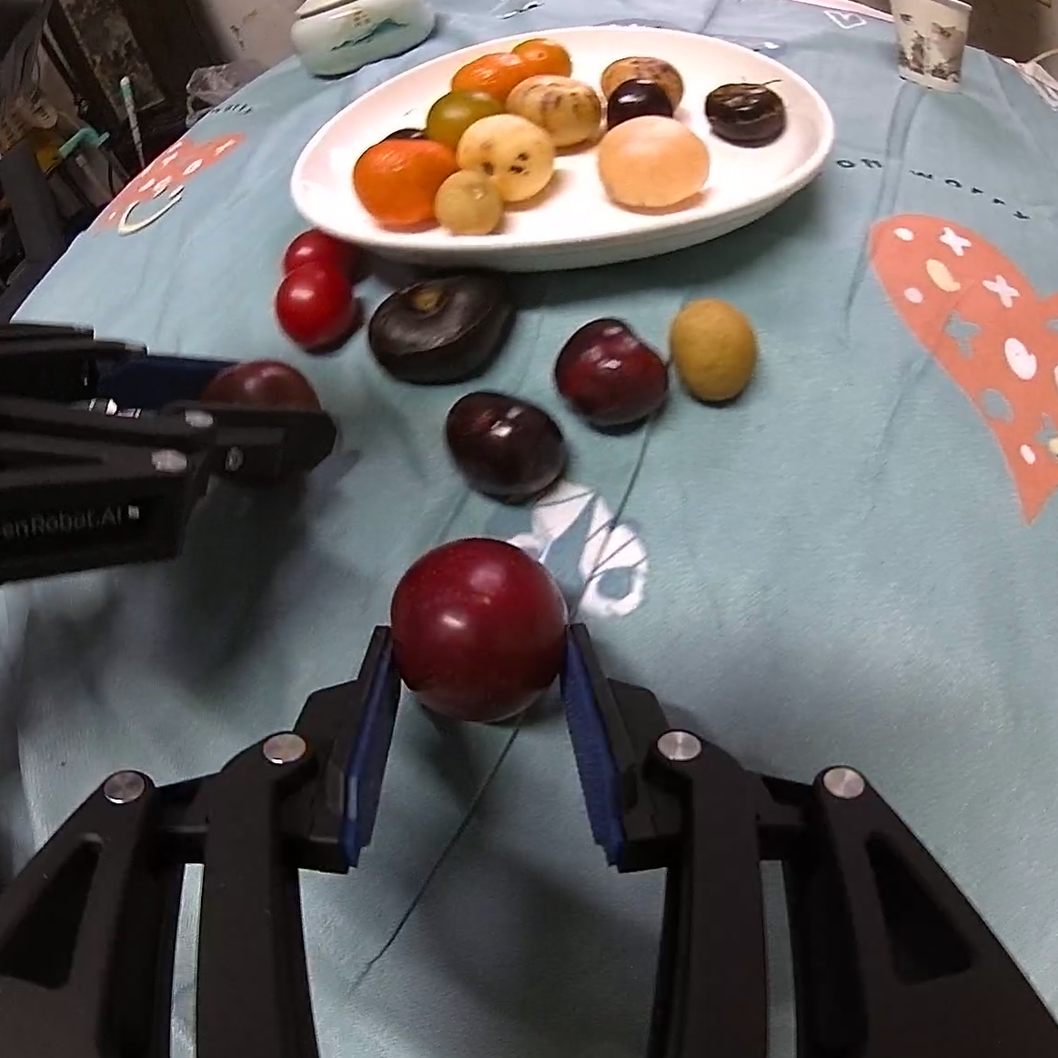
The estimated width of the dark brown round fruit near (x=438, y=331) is 46 millimetres.
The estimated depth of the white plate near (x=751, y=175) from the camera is 189 millimetres.
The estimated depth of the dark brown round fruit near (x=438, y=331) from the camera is 167 millimetres.
